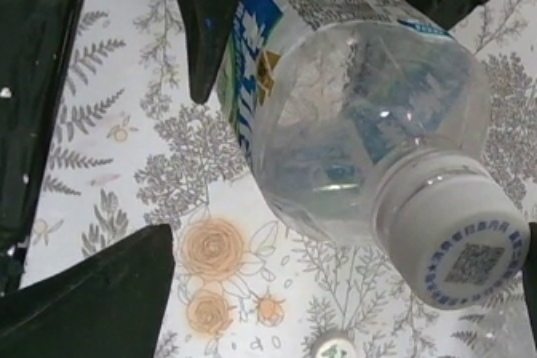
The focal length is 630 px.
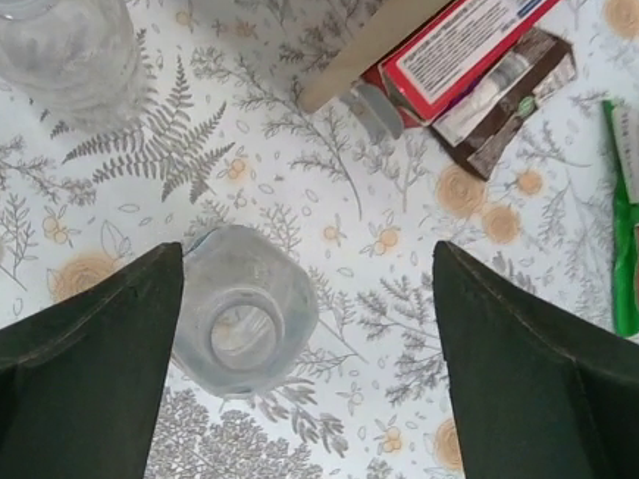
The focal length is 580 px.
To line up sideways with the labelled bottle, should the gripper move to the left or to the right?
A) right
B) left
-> B) left
